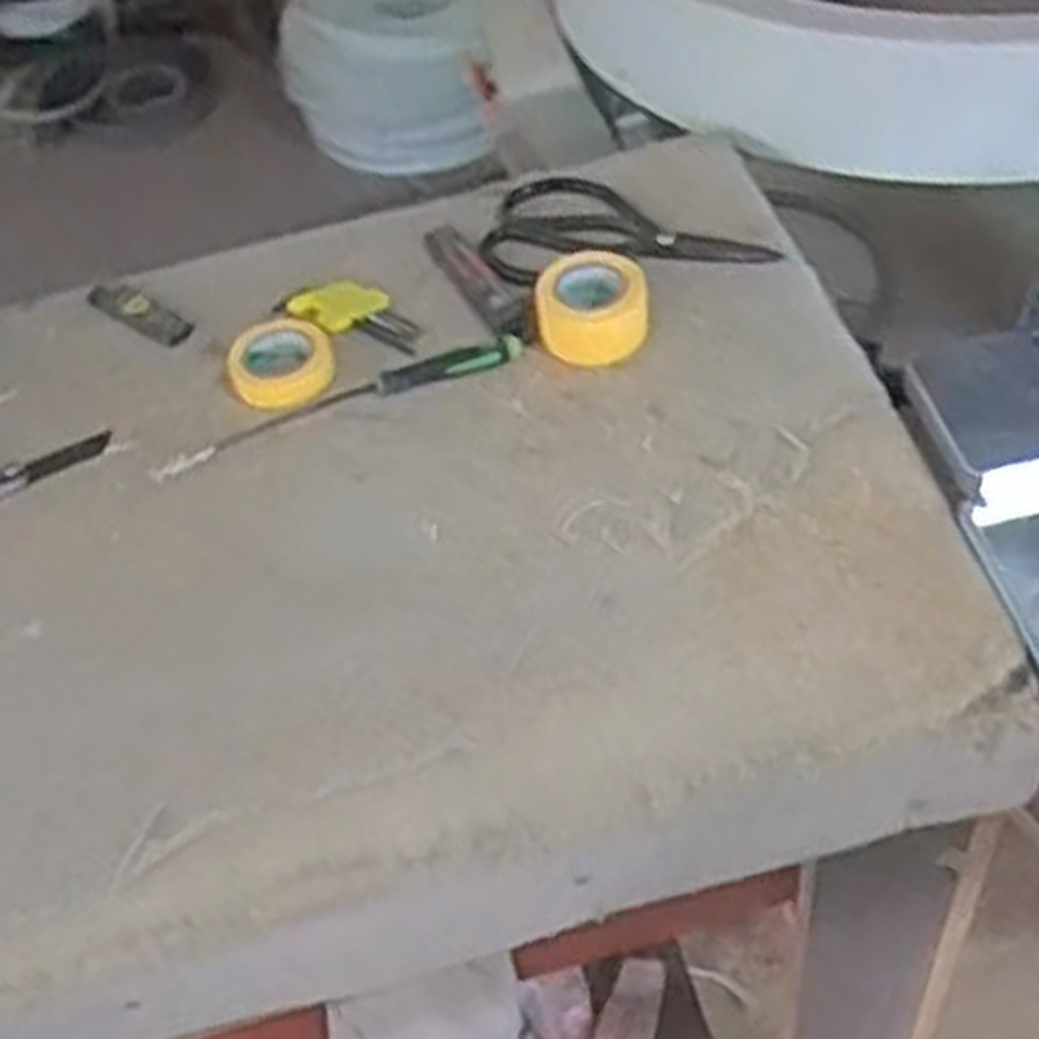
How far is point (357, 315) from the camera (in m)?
0.892
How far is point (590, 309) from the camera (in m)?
0.840
